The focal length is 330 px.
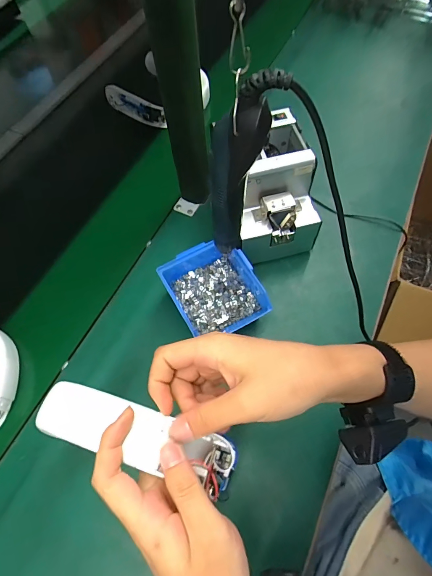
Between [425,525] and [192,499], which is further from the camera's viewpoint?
[425,525]

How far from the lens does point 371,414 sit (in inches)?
11.63

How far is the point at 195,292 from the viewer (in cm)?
52.9

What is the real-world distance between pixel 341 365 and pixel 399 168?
569 millimetres

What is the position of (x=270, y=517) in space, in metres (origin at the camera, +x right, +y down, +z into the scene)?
(0.067, 0.283, 0.413)

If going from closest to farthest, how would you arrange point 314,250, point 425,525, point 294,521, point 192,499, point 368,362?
point 192,499 < point 368,362 < point 425,525 < point 294,521 < point 314,250

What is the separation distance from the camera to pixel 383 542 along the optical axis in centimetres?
42.8

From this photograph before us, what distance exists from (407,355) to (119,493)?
320mm

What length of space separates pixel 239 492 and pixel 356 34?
3.858 feet

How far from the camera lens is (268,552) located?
0.403 m

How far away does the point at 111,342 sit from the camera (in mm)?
522

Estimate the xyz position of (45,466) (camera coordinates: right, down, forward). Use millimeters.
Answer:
(-216, 225, 424)

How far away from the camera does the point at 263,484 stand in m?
0.425

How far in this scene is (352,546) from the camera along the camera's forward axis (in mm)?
465

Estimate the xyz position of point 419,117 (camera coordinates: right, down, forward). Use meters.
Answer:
(0.433, -0.363, 0.711)

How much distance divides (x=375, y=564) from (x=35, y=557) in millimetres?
412

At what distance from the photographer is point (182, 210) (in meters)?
0.621

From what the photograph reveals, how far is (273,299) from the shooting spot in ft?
1.764

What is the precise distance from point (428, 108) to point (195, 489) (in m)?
0.863

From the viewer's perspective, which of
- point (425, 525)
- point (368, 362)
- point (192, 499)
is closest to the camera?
point (192, 499)

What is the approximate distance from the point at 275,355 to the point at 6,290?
127.1 cm

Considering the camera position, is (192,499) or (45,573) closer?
(192,499)
